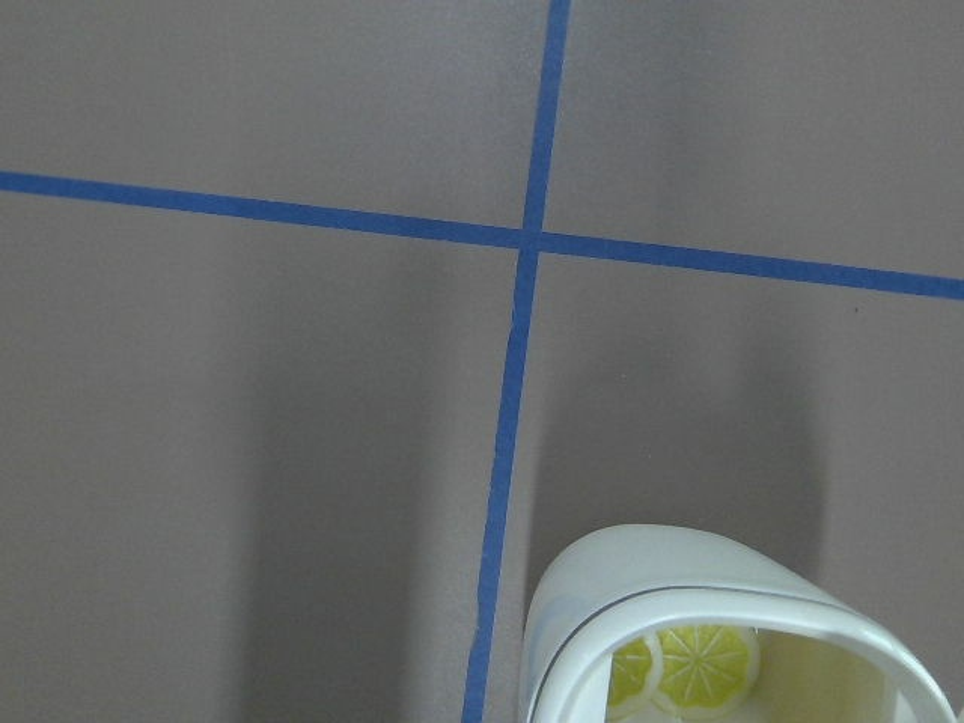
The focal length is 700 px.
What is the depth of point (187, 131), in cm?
35.9
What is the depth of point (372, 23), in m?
0.357
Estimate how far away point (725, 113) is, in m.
0.351
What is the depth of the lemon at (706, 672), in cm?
35.4
